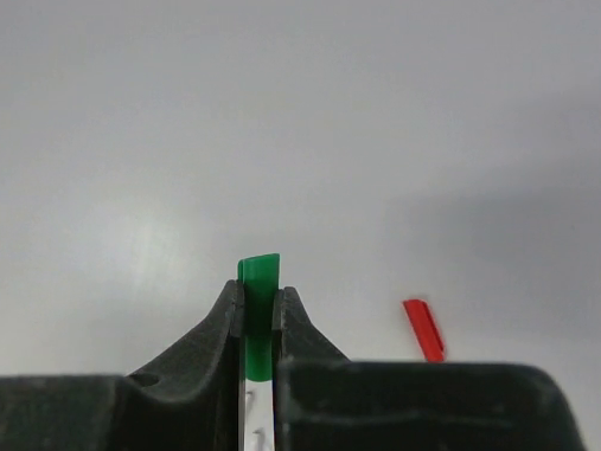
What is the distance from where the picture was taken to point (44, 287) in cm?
35.1

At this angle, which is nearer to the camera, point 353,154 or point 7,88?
point 353,154

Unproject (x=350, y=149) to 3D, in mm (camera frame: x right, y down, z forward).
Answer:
(36, -55, 344)

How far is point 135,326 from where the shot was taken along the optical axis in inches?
12.89

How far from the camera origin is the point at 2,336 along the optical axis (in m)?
0.343

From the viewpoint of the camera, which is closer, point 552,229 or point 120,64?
point 552,229

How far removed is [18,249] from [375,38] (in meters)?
0.332

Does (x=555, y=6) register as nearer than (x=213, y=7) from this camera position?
Yes

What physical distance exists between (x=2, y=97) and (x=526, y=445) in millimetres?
512

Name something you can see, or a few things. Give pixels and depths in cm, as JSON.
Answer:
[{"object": "dark green cap", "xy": [259, 272], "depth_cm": 14.3}]

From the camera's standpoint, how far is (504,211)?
1.014ft

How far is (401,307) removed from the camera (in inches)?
11.82

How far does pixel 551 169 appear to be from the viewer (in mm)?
313

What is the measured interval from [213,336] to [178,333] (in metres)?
0.237

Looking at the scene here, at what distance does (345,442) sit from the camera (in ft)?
0.101

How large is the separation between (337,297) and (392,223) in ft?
0.209

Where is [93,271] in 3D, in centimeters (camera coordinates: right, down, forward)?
(-15.8, 3.5, 34.8)

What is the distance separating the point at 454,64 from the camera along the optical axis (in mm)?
352
